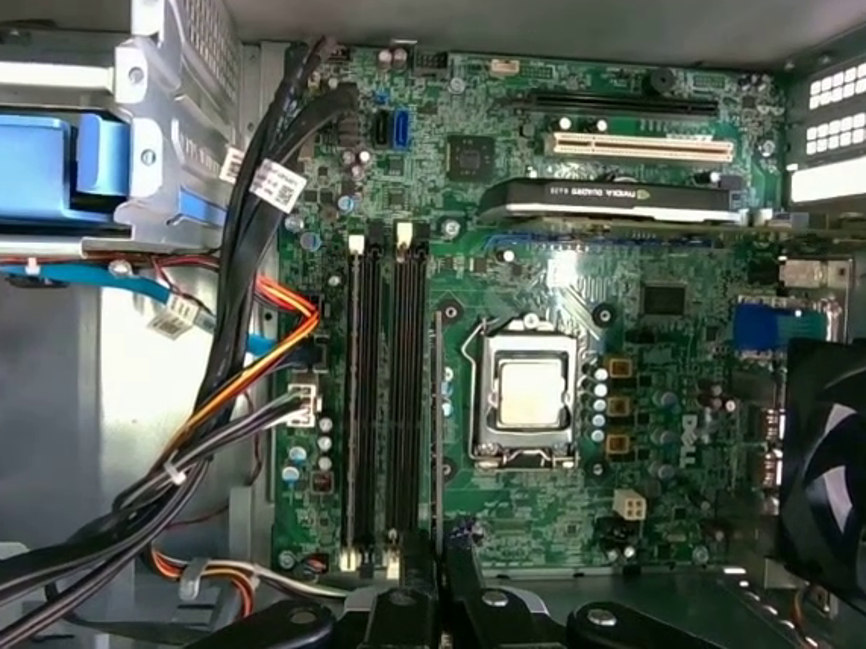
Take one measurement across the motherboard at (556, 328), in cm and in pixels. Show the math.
Actual size ≈ 24.6 cm
Edge pixels: (547, 573), (567, 63)
Size in pixels = √((567 − 547)² + (573 − 63)²) = 510 px
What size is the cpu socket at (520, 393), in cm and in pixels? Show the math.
Actual size ≈ 7.1 cm
Edge pixels: (520, 319), (520, 467)
Size in pixels = 467 − 319 = 148 px
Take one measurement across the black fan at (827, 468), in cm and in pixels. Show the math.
Actual size ≈ 9.3 cm
Edge pixels: (827, 343), (827, 589)
Size in pixels = 589 − 343 = 246 px
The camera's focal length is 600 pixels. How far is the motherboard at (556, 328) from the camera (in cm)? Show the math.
Depth = focal length × actual size / size in pixels = 600 × 24.6 / 510 = 28.9 cm
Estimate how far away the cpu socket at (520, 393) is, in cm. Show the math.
Depth = focal length × actual size / size in pixels = 600 × 7.1 / 148 = 28.8 cm
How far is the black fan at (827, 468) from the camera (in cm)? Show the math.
Depth = focal length × actual size / size in pixels = 600 × 9.3 / 246 = 22.7 cm
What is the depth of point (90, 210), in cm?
13.9
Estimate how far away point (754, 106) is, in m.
0.289
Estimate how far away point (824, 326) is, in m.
0.265
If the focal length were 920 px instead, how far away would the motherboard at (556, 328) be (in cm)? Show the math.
Depth = focal length × actual size / size in pixels = 920 × 24.6 / 510 = 44.4 cm
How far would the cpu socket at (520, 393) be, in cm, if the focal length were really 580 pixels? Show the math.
Depth = focal length × actual size / size in pixels = 580 × 7.1 / 148 = 27.8 cm
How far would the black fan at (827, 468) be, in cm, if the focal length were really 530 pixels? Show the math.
Depth = focal length × actual size / size in pixels = 530 × 9.3 / 246 = 20.0 cm
